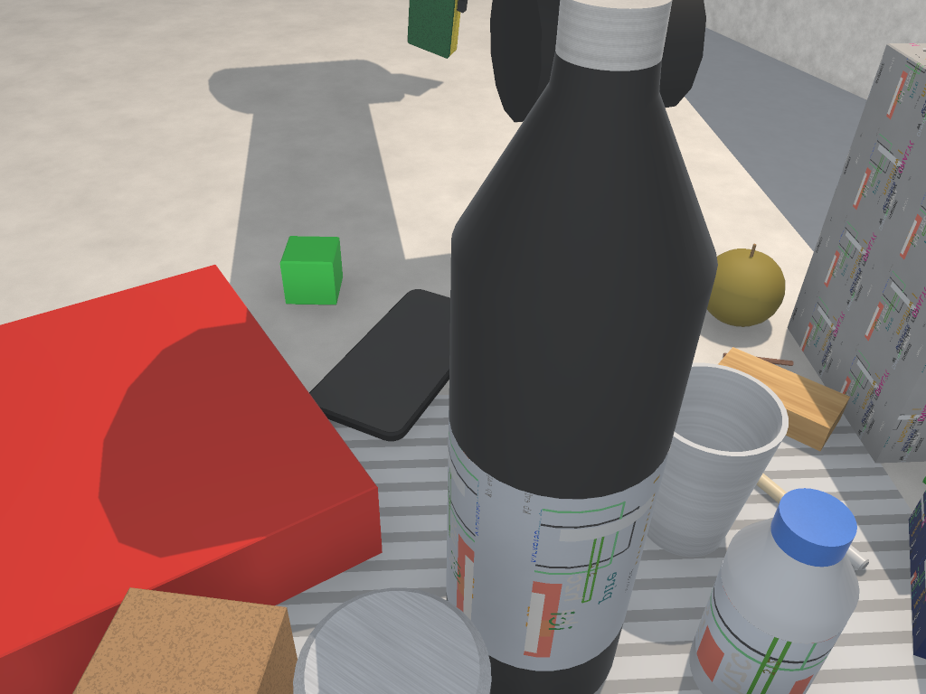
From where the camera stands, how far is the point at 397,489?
1.566 feet

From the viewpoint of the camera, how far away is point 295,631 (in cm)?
40.1

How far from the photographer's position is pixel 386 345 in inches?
22.65

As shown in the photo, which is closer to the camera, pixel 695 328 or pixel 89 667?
pixel 695 328

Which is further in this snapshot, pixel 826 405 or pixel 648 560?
pixel 826 405

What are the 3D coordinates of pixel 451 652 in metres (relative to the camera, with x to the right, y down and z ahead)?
(-0.004, 0.103, 0.262)

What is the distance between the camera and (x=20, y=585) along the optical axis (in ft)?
1.160

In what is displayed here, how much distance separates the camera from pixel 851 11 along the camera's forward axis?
11.438 ft

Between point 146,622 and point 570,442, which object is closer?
point 570,442

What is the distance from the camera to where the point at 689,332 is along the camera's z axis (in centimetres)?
24.4

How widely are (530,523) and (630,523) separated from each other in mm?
40

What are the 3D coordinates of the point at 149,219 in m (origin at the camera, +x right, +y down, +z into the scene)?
(-0.296, -0.121, 0.732)

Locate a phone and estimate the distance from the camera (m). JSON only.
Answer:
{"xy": [392, 370], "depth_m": 0.553}

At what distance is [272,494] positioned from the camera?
39.9 centimetres

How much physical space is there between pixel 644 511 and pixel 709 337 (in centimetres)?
33.9

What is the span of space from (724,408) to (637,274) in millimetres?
243

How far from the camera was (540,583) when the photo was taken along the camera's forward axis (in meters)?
0.305

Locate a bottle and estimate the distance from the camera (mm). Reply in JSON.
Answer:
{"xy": [571, 353], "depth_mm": 233}

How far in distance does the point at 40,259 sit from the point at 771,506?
614 mm
